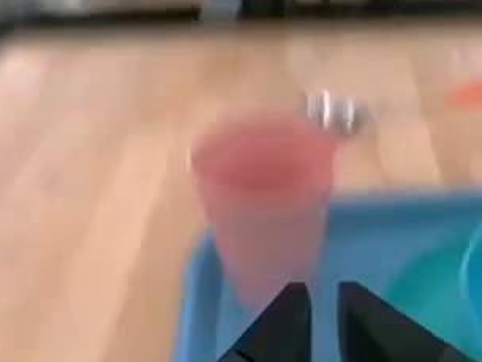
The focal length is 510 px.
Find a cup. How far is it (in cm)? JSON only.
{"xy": [266, 220], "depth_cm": 25.2}
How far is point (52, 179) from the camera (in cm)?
44.5
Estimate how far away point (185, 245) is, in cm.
37.4
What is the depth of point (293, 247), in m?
0.274
